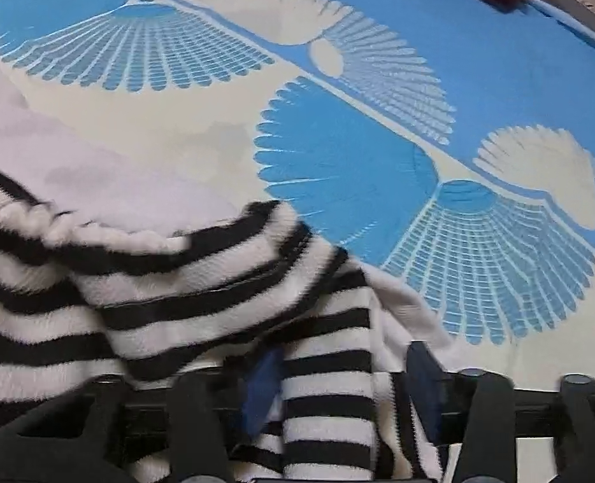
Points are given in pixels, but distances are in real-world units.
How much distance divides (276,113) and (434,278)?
0.15m

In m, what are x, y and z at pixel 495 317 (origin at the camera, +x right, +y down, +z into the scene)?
(0.115, 0.045, 0.259)

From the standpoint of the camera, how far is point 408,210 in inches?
11.60

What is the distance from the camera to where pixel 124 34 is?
334mm

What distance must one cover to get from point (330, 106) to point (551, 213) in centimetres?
19.3

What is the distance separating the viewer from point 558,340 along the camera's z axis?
25.9 centimetres

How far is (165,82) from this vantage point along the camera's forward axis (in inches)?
12.23

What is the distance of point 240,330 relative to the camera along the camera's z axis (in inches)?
5.32

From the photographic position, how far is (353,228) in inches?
10.81

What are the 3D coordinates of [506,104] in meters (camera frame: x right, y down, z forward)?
(0.207, -0.139, 0.432)

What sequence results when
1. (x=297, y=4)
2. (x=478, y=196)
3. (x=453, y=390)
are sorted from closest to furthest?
1. (x=453, y=390)
2. (x=478, y=196)
3. (x=297, y=4)

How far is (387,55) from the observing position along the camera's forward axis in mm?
420

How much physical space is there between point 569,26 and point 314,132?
707mm

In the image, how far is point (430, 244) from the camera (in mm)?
282

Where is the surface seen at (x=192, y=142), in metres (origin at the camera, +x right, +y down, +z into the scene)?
(-0.064, -0.060, 0.281)

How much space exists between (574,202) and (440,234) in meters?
0.17

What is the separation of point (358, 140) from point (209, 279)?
0.22 m

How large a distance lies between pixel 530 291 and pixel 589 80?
1.598 ft

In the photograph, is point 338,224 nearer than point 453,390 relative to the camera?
No

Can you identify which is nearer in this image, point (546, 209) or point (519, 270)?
point (519, 270)

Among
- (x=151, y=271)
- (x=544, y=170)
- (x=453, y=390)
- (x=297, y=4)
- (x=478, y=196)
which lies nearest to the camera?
(x=453, y=390)

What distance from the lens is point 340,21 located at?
437mm
